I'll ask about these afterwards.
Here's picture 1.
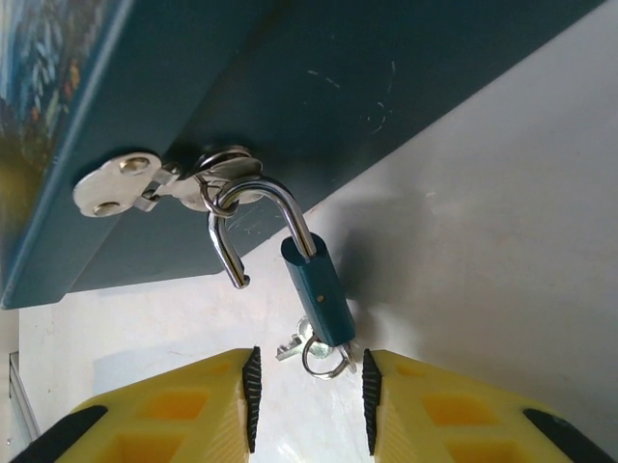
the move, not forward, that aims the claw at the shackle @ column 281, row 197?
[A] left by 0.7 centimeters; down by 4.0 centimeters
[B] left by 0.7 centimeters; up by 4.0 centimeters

[B]

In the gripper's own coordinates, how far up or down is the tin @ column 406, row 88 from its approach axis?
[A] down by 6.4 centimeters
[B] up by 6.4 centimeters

[B]

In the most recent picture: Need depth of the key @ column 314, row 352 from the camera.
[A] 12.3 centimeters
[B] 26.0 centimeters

[A]

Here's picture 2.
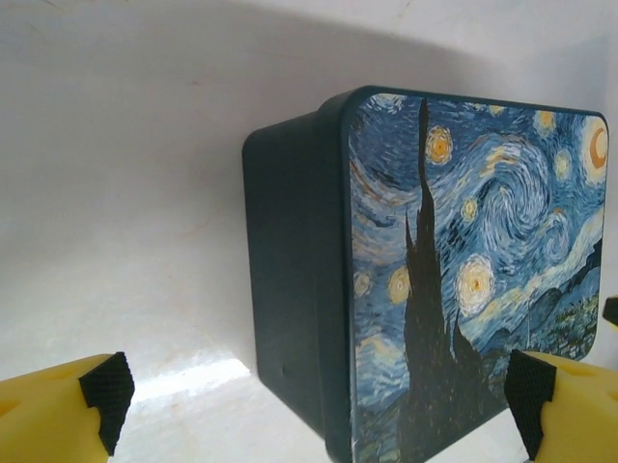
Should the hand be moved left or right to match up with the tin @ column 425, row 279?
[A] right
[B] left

[A]

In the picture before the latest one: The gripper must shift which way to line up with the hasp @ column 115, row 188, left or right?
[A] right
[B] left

[B]

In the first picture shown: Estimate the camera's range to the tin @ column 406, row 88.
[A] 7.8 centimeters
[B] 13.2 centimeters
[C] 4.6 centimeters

[A]

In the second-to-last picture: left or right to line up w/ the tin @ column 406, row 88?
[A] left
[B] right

[B]

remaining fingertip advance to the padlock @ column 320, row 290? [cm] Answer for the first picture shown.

1.2 centimeters

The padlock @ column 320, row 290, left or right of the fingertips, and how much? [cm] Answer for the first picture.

right by 0.2 centimeters

